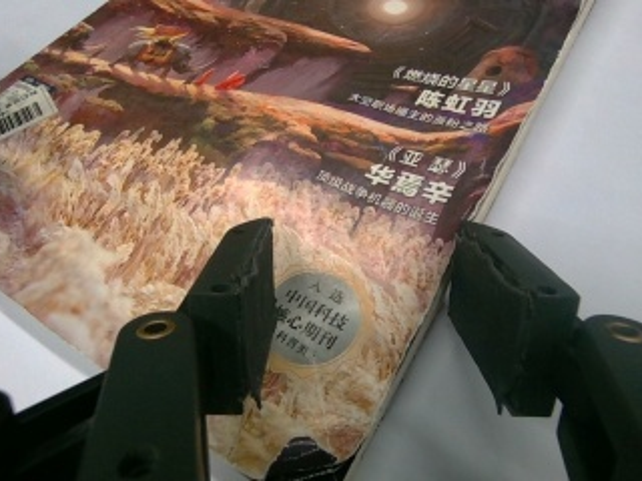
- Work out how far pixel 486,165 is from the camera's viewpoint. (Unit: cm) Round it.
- 11 cm
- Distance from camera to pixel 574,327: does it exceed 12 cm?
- no
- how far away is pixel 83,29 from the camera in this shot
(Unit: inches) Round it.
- 7 in
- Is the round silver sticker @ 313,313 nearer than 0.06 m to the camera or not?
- no
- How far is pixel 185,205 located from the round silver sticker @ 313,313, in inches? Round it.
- 2 in
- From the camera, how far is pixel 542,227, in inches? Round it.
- 5 in
